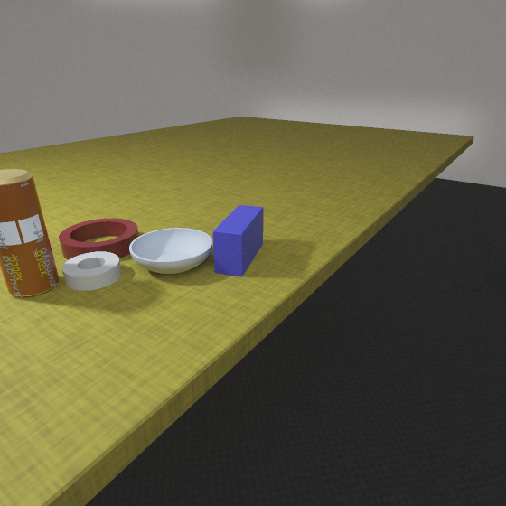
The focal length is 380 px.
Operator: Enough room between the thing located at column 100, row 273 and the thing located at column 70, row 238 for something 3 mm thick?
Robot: Yes
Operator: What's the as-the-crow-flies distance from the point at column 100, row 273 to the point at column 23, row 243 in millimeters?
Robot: Roughly 83 mm
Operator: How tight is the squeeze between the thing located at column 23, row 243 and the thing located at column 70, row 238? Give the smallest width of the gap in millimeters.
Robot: Roughly 40 mm
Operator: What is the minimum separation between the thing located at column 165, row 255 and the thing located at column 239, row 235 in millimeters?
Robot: Roughly 8 mm
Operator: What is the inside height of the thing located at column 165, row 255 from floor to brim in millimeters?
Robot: Roughly 27 mm
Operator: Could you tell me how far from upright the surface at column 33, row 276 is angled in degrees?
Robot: Roughly 0°
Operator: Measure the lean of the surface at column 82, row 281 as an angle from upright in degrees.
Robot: Roughly 1°
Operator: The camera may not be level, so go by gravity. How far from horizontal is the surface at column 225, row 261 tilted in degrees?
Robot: Roughly 90°
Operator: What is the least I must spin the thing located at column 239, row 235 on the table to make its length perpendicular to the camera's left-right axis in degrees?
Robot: Roughly 16°
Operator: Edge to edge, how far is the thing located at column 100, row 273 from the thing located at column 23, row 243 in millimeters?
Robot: Roughly 6 mm
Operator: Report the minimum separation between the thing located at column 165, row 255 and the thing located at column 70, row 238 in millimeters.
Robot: Roughly 22 mm
